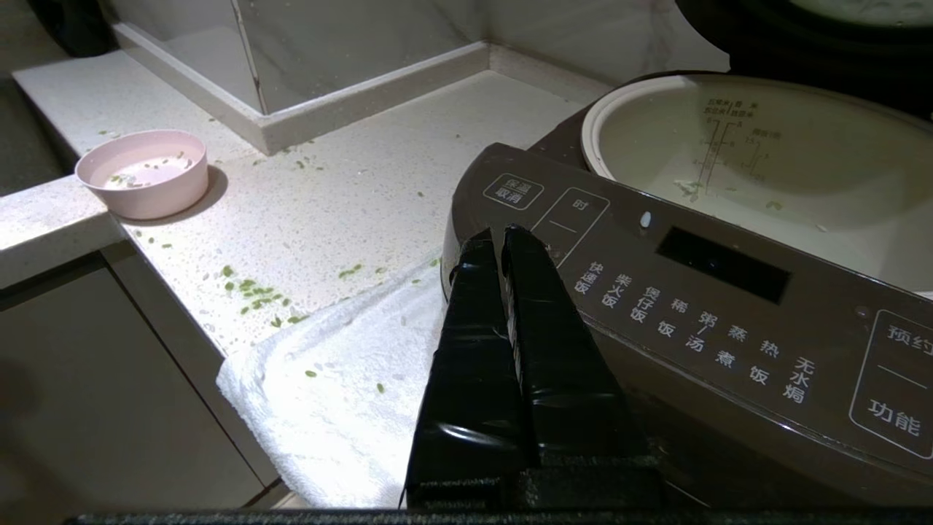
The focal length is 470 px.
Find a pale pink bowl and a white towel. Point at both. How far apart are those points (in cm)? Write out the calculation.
Pale pink bowl: at (143, 170), depth ≈ 51.7 cm
White towel: at (332, 427), depth ≈ 32.2 cm
Offset across the image ≈ 34.2 cm
Depth offset = 51.7 - 32.2 = 19.5 cm
Straight-line distance = √(offset across the image² + depth offset²) = √(34.2² + 19.5²) = 39.4 cm
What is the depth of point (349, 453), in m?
0.309
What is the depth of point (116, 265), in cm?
54.4
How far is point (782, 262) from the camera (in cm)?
16.5
